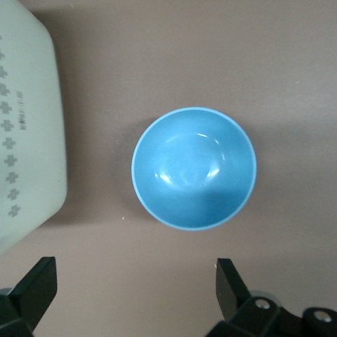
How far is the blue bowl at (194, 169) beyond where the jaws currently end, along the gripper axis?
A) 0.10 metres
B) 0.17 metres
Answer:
B) 0.17 metres
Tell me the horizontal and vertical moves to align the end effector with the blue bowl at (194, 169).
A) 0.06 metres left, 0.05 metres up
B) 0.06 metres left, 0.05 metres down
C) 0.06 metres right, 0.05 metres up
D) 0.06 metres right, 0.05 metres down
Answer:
C) 0.06 metres right, 0.05 metres up
